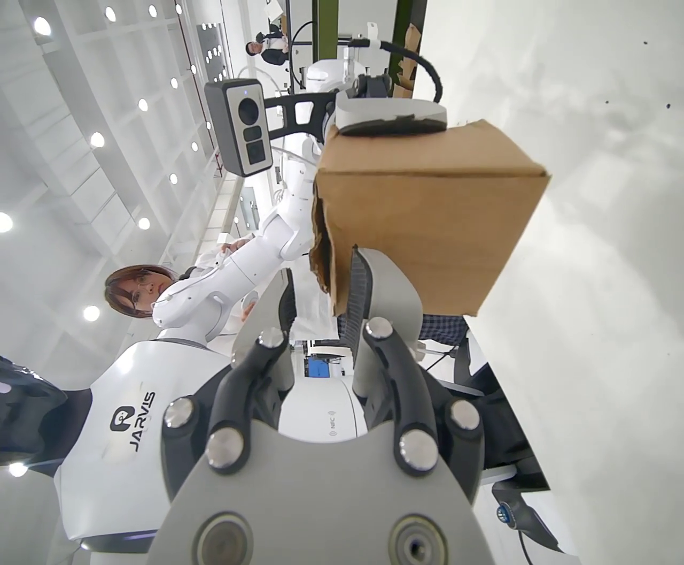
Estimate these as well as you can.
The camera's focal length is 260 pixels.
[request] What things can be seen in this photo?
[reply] A brown box, gripper fingers, a white robot, people, ceiling lights and a white surface are in view.
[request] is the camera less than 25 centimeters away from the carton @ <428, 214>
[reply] yes
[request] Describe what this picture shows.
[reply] A white robot in a bright indoor space is holding a brown box, seen from a camera on a gripper, while a person looks on in the background.
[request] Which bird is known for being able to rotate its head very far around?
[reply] The owl is known for turning its head very far around.
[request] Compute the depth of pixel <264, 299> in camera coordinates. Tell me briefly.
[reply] Approximately 10.2 centimeters.
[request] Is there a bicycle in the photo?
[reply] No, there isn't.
